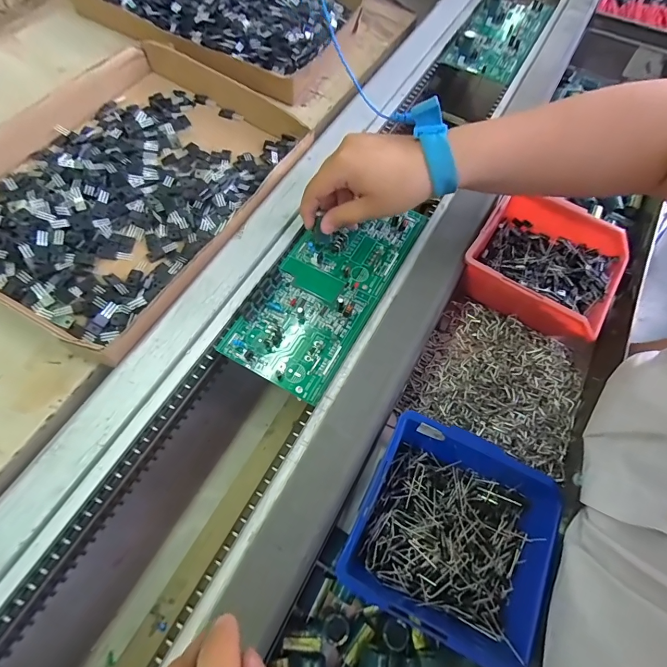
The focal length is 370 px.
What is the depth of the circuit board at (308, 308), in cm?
33.6
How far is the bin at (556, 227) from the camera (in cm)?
36.3
